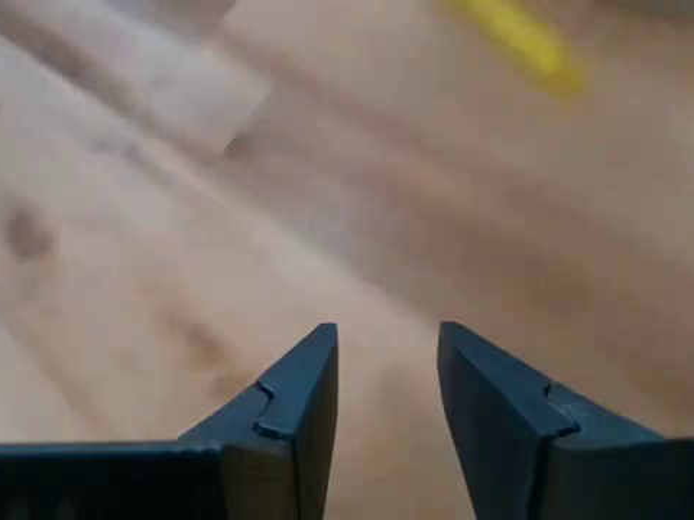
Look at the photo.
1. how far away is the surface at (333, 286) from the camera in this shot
6.1 inches
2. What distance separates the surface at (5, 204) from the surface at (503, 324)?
8.7 inches
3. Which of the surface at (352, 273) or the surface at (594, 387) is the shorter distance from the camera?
the surface at (594, 387)
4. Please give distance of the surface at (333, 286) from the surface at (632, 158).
4.0 inches
